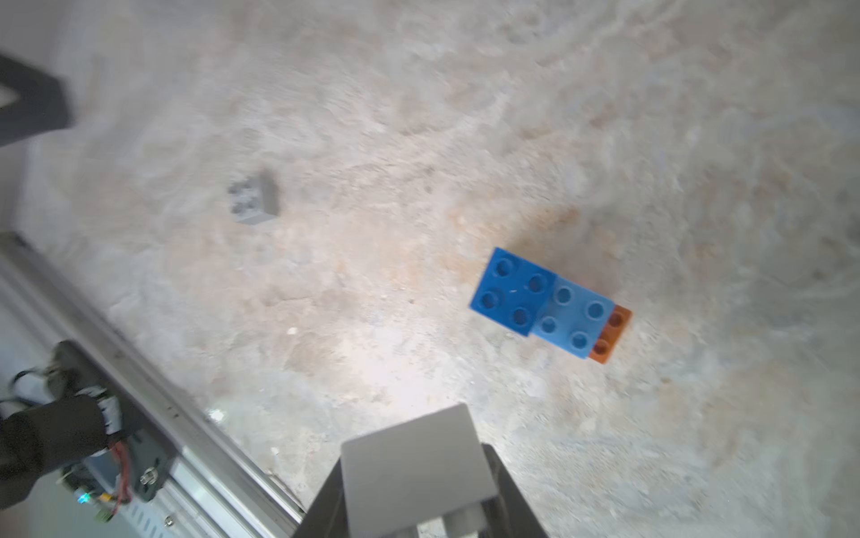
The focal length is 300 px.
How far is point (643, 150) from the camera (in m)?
0.195
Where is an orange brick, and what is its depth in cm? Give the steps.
Position in the image: (619, 318)
Endpoints: (596, 360), (625, 308)
Span in pixels = √((625 - 596)² + (360 - 308)²) = 60 px
True span ≈ 3.2 cm
Distance from the camera = focal length · true span / span in pixels = 300 · 3.2 / 60 = 16.0 cm
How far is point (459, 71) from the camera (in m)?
0.226
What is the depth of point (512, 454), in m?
0.227
